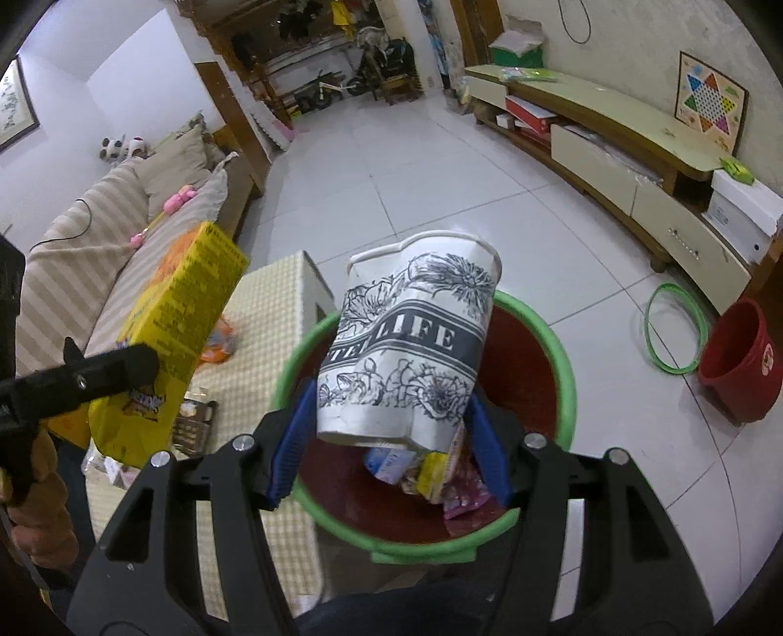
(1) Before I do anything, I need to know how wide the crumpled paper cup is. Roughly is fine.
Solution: 57 mm
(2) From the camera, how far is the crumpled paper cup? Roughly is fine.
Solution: 97 mm
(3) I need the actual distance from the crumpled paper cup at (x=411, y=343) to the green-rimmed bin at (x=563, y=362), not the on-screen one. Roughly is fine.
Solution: 151 mm
